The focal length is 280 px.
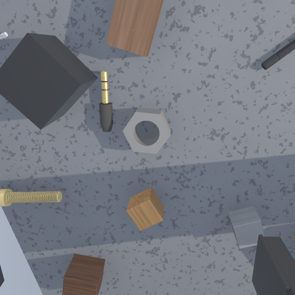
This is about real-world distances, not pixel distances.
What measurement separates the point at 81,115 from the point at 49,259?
0.187 m

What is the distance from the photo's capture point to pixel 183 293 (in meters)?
0.345

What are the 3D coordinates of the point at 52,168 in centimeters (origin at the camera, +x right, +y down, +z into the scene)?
(-10.2, 2.3, 30.1)

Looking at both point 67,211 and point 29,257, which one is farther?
point 29,257

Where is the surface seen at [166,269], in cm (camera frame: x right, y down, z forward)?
(2.3, 14.6, 33.5)

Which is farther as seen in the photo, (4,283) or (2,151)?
(4,283)

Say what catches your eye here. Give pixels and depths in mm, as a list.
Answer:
- plug (106, 105): 261 mm
- cube (42, 78): 217 mm
- nut (144, 143): 269 mm
- block (145, 209): 277 mm
- bolt (25, 197): 299 mm

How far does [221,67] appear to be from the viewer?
25.2 centimetres

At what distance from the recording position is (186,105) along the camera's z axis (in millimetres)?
267

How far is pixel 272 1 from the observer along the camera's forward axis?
0.231m

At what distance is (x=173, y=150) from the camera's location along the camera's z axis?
0.283 meters

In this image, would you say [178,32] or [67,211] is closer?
[178,32]

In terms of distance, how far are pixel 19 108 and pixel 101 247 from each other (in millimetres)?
189

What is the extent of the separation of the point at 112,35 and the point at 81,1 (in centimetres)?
4.9

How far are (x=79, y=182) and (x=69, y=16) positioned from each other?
16.3cm

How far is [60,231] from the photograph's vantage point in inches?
12.90

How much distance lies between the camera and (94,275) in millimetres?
310

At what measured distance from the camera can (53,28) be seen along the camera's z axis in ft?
0.830
